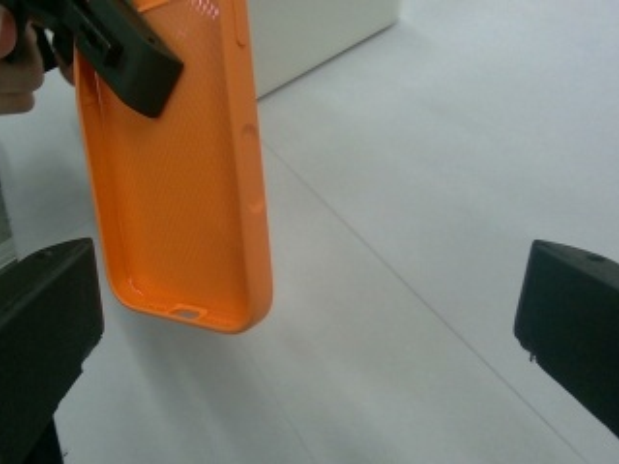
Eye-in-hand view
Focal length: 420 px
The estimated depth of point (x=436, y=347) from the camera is 21 centimetres.
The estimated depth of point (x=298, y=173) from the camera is 30 centimetres.
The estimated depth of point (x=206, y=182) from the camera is 14 centimetres.
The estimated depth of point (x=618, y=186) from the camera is 25 centimetres.
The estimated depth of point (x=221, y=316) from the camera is 15 centimetres.
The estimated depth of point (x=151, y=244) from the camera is 16 centimetres.
